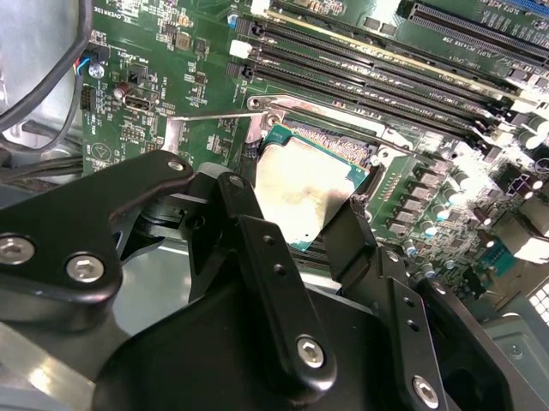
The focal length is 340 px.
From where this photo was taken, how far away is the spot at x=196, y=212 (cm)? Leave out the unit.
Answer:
11
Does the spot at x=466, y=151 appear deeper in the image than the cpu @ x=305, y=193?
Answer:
Yes.
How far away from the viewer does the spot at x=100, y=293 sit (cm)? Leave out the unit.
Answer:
6
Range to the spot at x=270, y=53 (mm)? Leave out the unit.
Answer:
173
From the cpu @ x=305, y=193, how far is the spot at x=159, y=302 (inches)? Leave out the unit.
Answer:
5
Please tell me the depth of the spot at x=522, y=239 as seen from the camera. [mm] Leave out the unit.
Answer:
213
